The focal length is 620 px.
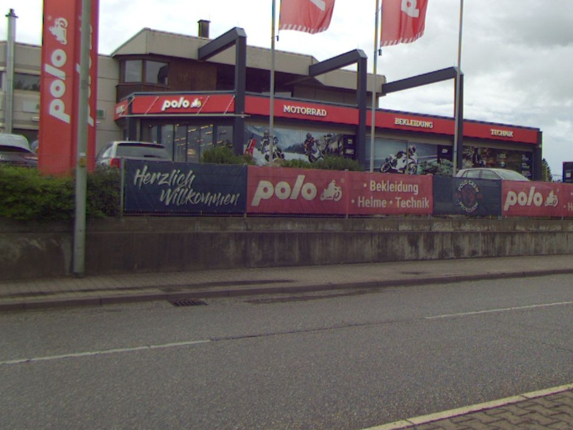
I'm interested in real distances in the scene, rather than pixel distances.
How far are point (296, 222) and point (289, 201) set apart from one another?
1.58ft

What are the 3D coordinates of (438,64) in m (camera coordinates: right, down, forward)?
(9.52, -9.02, 37.91)

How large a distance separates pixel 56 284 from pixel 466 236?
393 inches

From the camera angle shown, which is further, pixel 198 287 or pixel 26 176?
pixel 26 176

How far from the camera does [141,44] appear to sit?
1328 inches

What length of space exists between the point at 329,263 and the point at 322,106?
20.3m

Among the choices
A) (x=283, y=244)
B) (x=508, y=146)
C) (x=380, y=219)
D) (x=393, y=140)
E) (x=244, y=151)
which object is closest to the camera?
(x=283, y=244)

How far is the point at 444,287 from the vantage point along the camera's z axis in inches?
412

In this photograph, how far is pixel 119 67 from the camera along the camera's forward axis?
34.8m

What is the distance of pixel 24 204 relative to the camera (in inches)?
428

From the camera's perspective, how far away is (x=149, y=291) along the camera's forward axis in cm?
980

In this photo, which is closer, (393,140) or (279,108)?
(279,108)

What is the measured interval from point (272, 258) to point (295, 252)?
21.1 inches

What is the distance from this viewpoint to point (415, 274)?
12.2 metres

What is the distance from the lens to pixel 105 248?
11643 millimetres

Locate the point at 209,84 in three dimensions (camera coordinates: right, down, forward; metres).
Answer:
(-4.39, -7.21, 35.96)

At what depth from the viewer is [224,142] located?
28.0 m

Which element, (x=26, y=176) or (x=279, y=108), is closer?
(x=26, y=176)

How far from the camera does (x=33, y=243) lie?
11064 millimetres

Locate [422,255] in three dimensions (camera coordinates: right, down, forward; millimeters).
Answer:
(3283, 936, 14835)

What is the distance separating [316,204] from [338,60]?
2308 centimetres

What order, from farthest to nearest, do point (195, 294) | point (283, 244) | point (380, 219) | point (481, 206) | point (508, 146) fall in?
point (508, 146)
point (481, 206)
point (380, 219)
point (283, 244)
point (195, 294)

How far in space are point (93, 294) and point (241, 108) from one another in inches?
854
